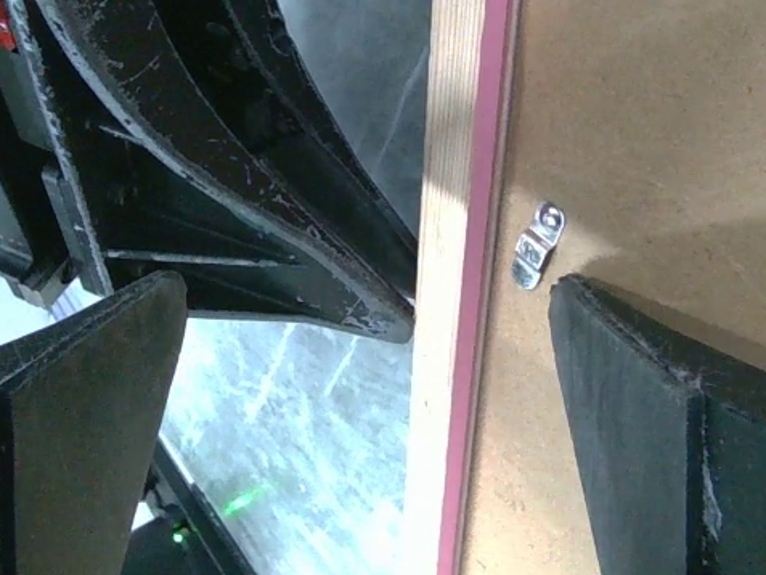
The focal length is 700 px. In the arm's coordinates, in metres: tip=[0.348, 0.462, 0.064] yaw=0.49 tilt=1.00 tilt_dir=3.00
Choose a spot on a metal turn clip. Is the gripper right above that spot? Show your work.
Metal turn clip: pixel (538, 244)
Spot straight below the gripper: (471, 250)
Gap right in the picture ≈ 0.017 m
Gap up in the picture ≈ 0.006 m
Picture right, in the arm's axes = (cos(yaw), sin(yaw)) = (cos(0.49), sin(0.49)) = (0.882, 0.471)
Picture up, in the arm's axes = (-sin(yaw), cos(yaw)) = (-0.471, 0.882)
Move = gap right × picture right + gap up × picture up = 0.017 × (0.882, 0.471) + 0.006 × (-0.471, 0.882) = (0.012, 0.013) m
Goal = tip + move = (0.348, 0.462) + (0.012, 0.013) = (0.360, 0.475) m
Length of the move = √(0.012² + 0.013²) = 0.018 m
Lined up (within 0.02 m)? 0.018 < 0.02, so yes
